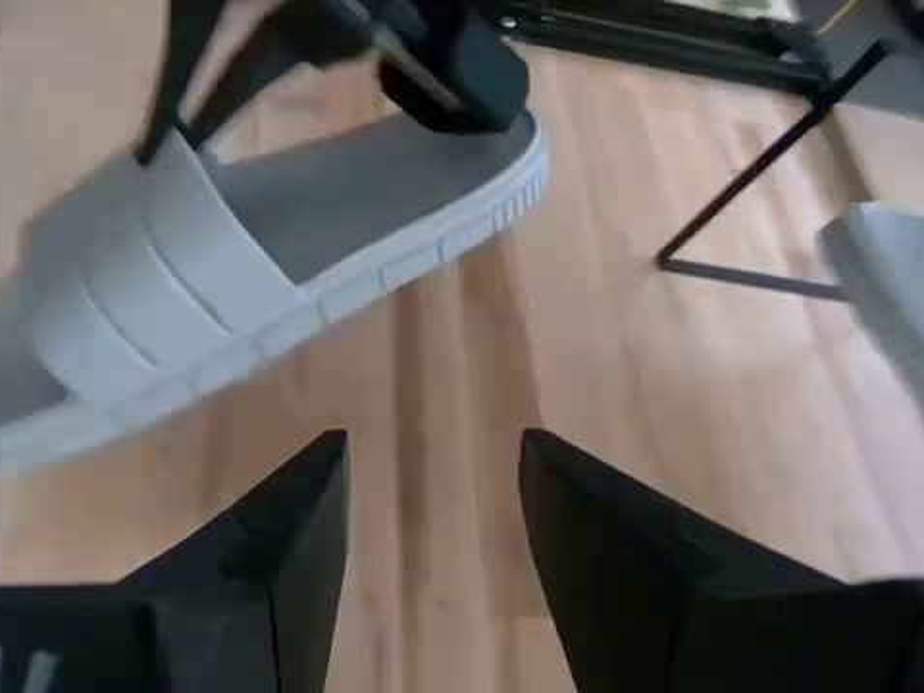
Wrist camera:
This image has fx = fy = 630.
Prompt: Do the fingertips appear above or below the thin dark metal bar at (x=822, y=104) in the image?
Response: Below

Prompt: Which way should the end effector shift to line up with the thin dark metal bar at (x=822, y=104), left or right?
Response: Right

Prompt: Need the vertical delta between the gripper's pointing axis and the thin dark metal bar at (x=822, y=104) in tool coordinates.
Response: 6.2 centimetres up

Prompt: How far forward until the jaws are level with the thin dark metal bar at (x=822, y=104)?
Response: About 25.1 centimetres

